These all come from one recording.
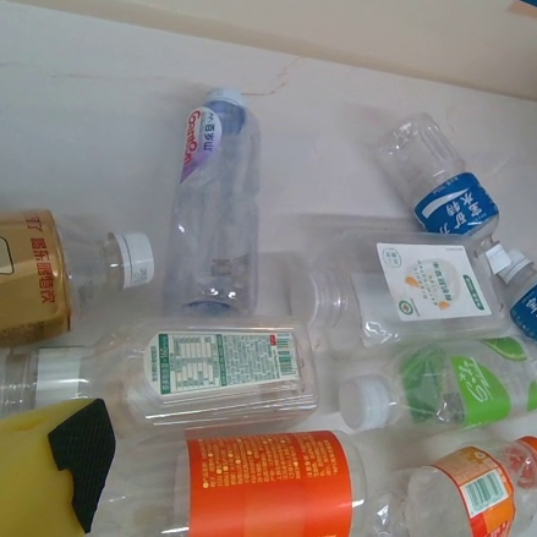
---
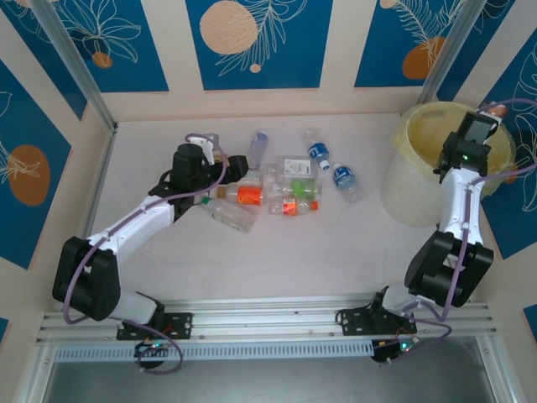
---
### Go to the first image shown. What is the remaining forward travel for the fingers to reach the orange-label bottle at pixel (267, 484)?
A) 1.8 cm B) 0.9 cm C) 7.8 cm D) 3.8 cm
C

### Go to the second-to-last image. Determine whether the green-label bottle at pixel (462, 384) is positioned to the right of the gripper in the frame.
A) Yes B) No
A

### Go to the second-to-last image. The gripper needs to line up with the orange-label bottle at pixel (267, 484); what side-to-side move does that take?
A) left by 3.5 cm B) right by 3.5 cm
A

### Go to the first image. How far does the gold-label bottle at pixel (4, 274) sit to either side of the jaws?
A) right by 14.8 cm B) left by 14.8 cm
B

